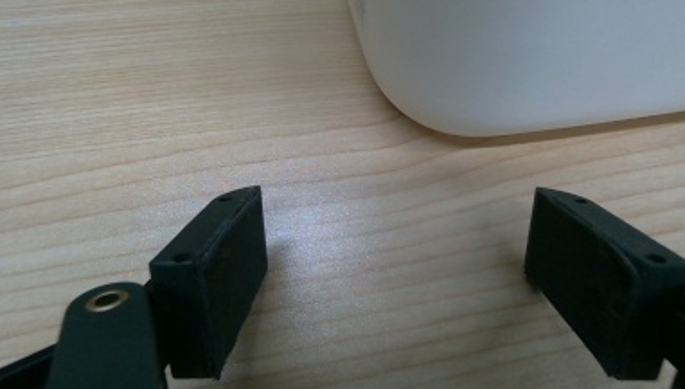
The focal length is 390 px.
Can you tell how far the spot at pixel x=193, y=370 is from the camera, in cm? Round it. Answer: 7 cm
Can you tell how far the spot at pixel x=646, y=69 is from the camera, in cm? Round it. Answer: 9 cm
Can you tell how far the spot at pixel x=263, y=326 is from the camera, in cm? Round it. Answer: 10 cm
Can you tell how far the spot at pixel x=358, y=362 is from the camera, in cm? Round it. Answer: 9 cm
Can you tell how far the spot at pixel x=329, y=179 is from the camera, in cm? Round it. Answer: 12 cm
